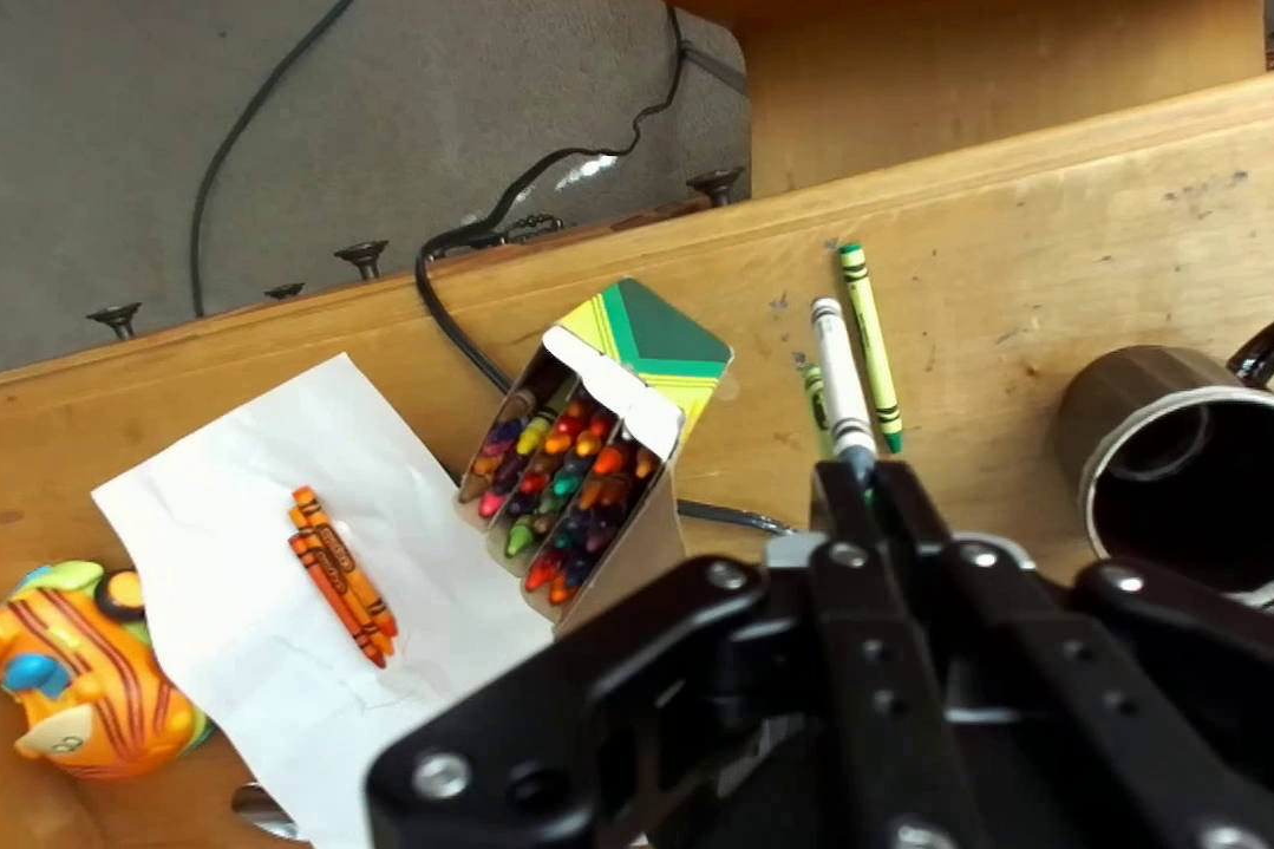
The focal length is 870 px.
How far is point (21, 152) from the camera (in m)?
1.27
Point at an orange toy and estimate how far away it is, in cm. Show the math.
Pixel: (106, 673)
Opposite edges: (21, 582), (119, 778)
Apparent span = sqrt((119 - 21)^2 + (778 - 582)^2) = 219 px
Actual span ≈ 11.4 cm
Depth = focal length * actual span / apparent span = 870 * 11.4 / 219 = 45.3 cm
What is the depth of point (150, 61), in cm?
118.4
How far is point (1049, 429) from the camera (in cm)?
35.3
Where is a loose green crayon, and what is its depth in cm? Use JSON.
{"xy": [873, 344], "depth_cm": 34.7}
